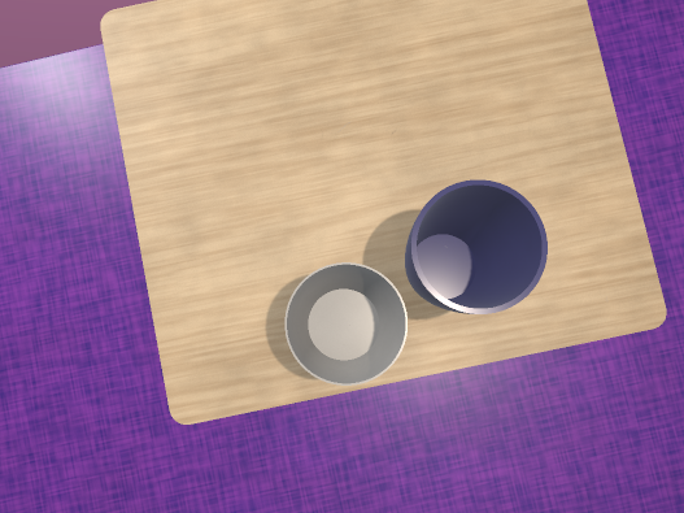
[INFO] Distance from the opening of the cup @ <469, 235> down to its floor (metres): 0.082 m
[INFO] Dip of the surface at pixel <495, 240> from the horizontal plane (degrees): 82°
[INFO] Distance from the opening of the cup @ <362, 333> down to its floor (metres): 0.056 m
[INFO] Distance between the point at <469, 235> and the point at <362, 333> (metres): 0.098 m
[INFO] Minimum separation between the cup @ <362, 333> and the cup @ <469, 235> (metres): 0.011 m
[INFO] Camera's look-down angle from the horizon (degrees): 81°
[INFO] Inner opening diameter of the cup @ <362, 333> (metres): 0.068 m
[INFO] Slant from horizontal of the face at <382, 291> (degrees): 81°
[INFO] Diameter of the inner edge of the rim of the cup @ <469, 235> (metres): 0.066 m
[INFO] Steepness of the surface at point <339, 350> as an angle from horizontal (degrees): 0°
